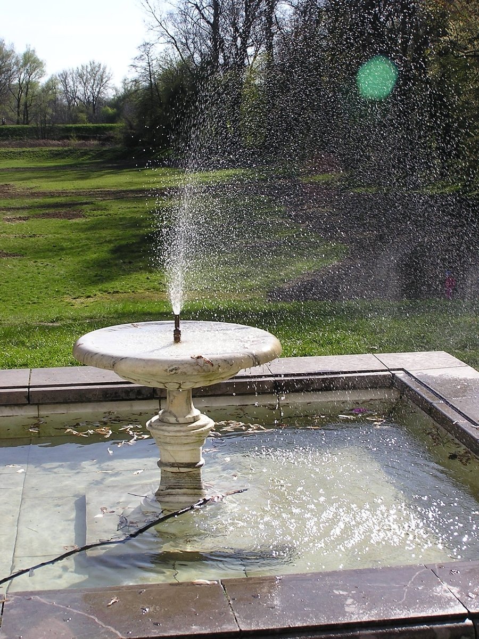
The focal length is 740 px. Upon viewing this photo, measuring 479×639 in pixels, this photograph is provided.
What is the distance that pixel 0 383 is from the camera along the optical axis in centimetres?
507

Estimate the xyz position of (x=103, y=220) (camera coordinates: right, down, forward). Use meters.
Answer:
(-3.36, -2.45, 18.25)

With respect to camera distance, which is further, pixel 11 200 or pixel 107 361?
pixel 11 200

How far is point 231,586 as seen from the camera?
2.52m

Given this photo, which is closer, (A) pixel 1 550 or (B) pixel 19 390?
(A) pixel 1 550

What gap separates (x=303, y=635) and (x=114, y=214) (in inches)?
694

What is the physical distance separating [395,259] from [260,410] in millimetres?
7845

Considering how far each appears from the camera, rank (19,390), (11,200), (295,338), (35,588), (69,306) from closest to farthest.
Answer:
(35,588)
(19,390)
(295,338)
(69,306)
(11,200)

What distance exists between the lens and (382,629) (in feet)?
7.55

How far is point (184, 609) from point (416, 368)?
3.55m

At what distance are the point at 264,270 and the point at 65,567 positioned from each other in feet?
31.2

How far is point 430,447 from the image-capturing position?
14.9 ft

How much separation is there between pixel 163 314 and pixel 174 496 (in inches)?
204

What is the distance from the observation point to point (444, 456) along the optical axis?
4.38 meters

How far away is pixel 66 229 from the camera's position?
1706cm

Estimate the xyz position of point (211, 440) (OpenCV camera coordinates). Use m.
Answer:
(-0.18, 0.78, 4.75)

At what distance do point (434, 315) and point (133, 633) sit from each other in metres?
7.14

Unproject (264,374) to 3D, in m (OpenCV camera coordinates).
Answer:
(0.18, 0.39, 5.34)

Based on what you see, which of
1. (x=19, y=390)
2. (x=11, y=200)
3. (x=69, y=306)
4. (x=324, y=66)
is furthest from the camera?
(x=11, y=200)

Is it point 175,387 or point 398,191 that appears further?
point 398,191

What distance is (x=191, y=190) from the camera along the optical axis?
62.9 ft

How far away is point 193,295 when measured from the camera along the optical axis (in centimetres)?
1034

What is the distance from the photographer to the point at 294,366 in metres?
5.55
